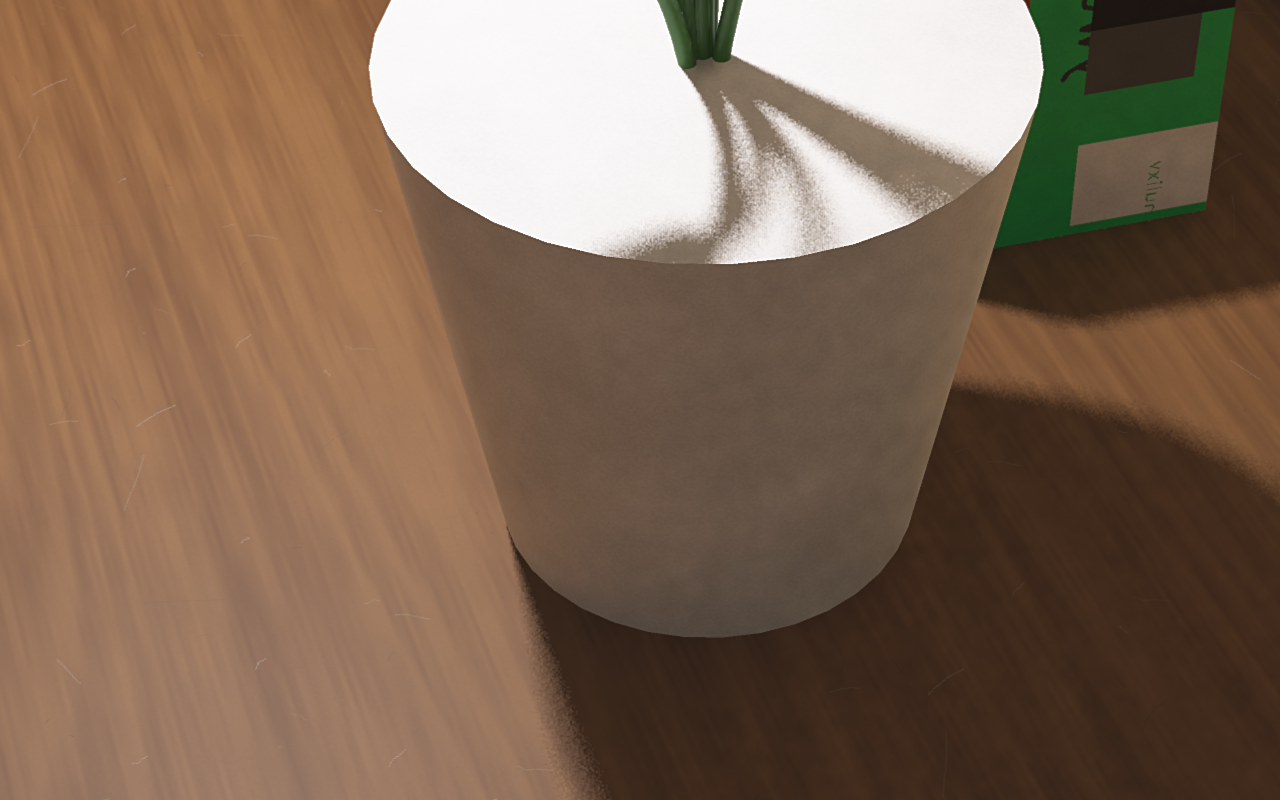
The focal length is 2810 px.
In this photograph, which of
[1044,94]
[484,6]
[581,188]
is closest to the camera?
[581,188]

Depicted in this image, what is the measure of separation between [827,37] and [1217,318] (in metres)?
0.18

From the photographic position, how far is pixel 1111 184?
745 millimetres

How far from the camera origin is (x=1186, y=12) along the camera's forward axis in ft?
2.34

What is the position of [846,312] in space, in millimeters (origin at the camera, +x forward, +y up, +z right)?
(566, 18, 42)

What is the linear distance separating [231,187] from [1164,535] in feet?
0.91

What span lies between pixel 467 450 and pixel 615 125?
0.461 ft

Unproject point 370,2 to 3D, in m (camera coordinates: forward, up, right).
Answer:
(0.843, 0.119, -0.081)

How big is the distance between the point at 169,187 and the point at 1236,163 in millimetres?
295

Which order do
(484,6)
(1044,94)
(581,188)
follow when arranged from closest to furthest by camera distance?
(581,188)
(484,6)
(1044,94)

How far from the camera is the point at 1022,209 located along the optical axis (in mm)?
743

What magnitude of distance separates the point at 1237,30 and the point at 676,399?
31.5 centimetres

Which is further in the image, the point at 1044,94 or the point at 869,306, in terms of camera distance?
the point at 1044,94

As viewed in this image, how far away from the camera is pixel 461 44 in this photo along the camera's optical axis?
603mm

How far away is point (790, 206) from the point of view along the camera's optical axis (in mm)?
559

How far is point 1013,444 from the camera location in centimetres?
69.4

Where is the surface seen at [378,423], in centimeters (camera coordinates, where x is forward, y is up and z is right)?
(70.4, -0.6, -6.5)

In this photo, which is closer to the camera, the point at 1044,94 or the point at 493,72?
the point at 493,72

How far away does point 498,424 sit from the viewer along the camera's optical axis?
62.2 cm

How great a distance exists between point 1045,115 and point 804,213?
7.29 inches

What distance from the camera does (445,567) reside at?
0.67 meters

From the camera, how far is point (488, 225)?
56.0 centimetres
